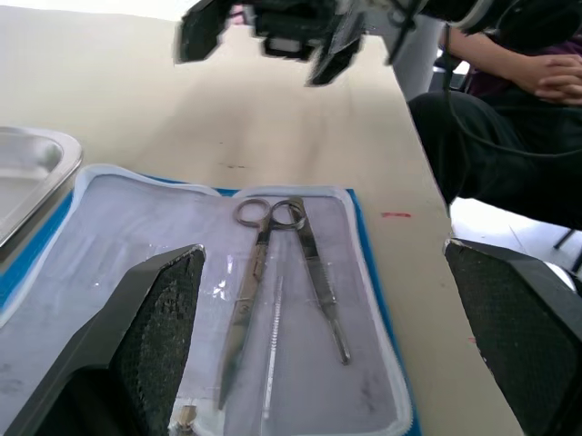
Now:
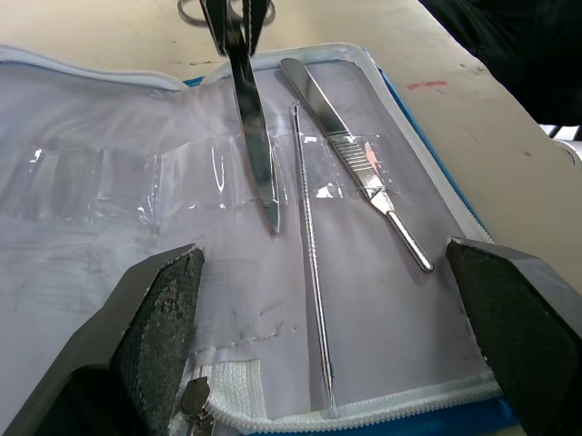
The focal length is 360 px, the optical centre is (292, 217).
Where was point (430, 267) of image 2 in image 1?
[349, 361]
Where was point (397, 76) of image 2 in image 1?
[378, 204]
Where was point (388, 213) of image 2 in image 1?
[333, 319]
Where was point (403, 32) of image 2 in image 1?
[391, 164]
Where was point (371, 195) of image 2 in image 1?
[324, 306]
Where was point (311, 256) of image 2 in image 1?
[275, 343]
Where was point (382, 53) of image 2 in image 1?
[369, 183]
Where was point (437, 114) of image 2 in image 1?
[393, 244]
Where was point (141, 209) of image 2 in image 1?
hidden
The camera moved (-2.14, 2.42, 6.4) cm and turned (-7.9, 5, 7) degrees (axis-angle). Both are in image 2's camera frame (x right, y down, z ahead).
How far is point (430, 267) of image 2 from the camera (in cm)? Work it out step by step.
Same point in image 1: (349, 361)
Lens distortion: small
Corrected for the turn = (349, 361) rotated by (7.9, -5, -7) degrees = (329, 299)
Parallax in x = 329 - 430 = -101 px
Pixels from centre = 329 - 292 = 37 px
Depth = (focal length · move right - pixels from centre · move ahead) / parallax = (360 · (-2.14) - 37 · 6.4) / (-101) = (-770.4 - 236.8) / (-101) = -1007.2 / (-101) = 10.0 cm
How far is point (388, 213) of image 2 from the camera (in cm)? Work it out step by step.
Same point in image 1: (333, 319)
Lens distortion: small
Corrected for the turn = (333, 319) rotated by (7.9, -5, -7) degrees = (309, 263)
Parallax in x = 309 - 388 = -79 px
Pixels from centre = 309 - 292 = 17 px
Depth = (focal length · move right - pixels from centre · move ahead) / parallax = (360 · (-2.14) - 17 · 6.4) / (-79) = (-770.4 - 108.8) / (-79) = -879.2 / (-79) = 11.1 cm
